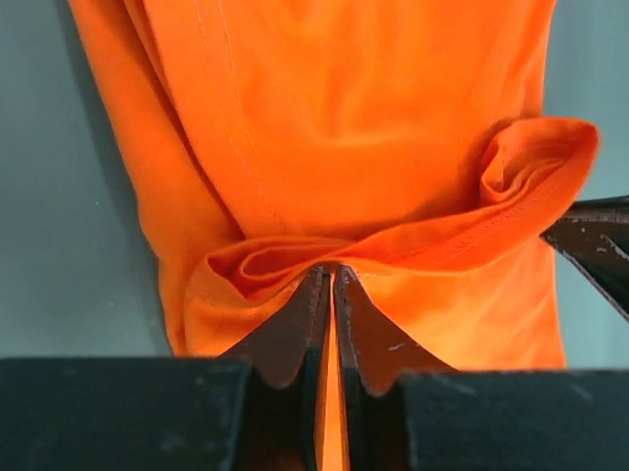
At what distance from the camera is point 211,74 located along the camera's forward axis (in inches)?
5.29

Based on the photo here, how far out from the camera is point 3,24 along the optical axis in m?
0.111

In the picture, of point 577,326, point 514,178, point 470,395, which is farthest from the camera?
point 577,326

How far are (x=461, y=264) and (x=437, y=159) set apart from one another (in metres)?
0.045

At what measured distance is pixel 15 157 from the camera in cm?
12.1

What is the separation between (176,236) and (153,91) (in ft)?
0.138

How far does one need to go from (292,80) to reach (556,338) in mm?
239

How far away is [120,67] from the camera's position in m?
0.125

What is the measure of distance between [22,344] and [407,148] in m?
0.144

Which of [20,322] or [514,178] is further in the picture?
[514,178]

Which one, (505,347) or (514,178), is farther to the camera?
(505,347)

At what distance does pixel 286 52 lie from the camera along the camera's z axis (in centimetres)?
14.8

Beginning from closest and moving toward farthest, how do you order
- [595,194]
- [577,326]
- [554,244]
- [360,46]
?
[360,46] < [554,244] < [595,194] < [577,326]

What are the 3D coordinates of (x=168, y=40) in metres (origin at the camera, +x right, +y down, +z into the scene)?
(-0.038, -0.050, 0.122)

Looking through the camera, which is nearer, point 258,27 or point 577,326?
point 258,27

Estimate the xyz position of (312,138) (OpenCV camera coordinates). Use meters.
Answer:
(-0.001, -0.032, 0.160)

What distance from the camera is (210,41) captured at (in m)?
0.131

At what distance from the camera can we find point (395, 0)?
167mm

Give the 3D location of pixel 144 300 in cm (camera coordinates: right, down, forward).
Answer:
(-5.3, 2.0, 15.2)

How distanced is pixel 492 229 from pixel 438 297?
0.038 m

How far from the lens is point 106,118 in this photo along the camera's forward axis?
13.1cm

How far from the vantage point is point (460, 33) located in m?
0.185

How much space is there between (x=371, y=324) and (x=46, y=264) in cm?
9.2
